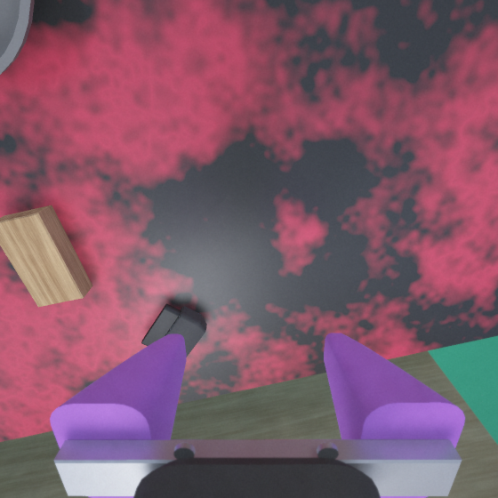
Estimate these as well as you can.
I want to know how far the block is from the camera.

0.15 meters

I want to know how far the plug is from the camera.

0.18 meters

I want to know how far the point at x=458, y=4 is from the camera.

0.12 meters

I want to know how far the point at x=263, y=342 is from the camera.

0.20 meters

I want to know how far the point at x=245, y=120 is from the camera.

0.14 meters

